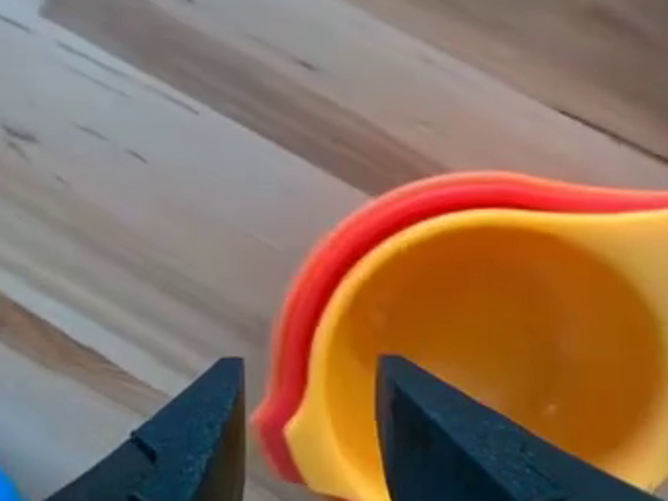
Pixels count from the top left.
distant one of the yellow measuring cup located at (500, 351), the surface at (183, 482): yellow measuring cup located at (500, 351)
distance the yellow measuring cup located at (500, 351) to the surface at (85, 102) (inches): 5.6
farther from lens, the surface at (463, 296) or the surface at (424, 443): surface at (463, 296)
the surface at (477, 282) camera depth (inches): 5.9
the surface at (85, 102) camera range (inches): 7.6
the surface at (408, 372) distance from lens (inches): 3.9
